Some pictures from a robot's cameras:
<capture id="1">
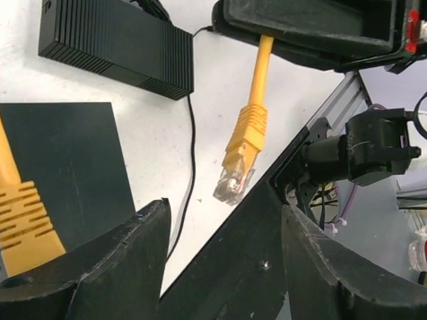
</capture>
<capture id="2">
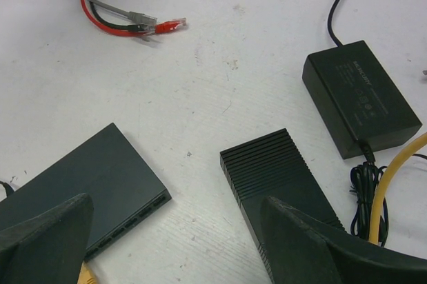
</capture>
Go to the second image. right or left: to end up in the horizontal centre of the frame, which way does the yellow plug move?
right
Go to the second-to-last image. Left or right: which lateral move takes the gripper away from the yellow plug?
right
